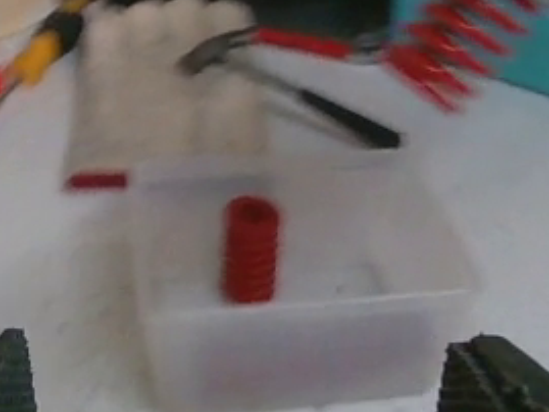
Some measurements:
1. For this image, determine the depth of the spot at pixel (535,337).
16.9 inches
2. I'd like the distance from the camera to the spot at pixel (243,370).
13.9 inches
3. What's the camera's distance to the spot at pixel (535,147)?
22.9 inches
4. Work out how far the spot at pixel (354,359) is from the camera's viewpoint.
14.3 inches
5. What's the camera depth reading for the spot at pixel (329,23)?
27.4 inches
